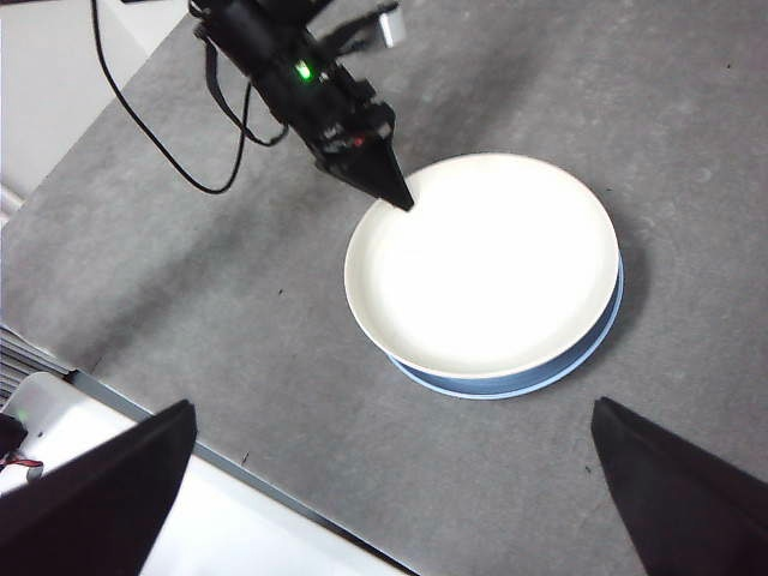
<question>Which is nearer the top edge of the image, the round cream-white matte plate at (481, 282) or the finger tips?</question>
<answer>The round cream-white matte plate at (481, 282).</answer>
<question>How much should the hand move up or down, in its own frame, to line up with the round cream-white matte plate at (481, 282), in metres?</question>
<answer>Down 0.081 metres.</answer>
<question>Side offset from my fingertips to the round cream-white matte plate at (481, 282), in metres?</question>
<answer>Right 0.070 metres.</answer>
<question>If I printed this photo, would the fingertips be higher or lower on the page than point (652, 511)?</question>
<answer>Higher.</answer>
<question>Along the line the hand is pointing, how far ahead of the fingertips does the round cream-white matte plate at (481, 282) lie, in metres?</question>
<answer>0.299 metres.</answer>
